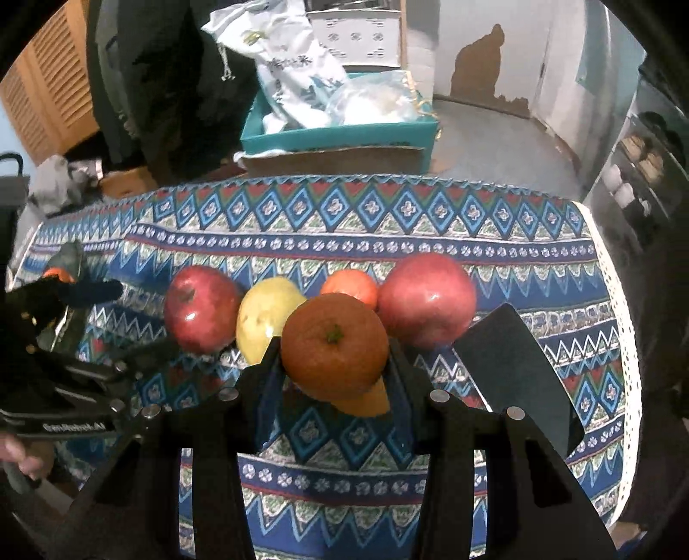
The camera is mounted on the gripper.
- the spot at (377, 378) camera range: 0.098 m.
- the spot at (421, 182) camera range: 0.259 m.
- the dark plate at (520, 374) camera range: 0.168 m.
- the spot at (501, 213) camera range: 0.236 m.
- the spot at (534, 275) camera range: 0.213 m.
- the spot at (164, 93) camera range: 0.387 m.
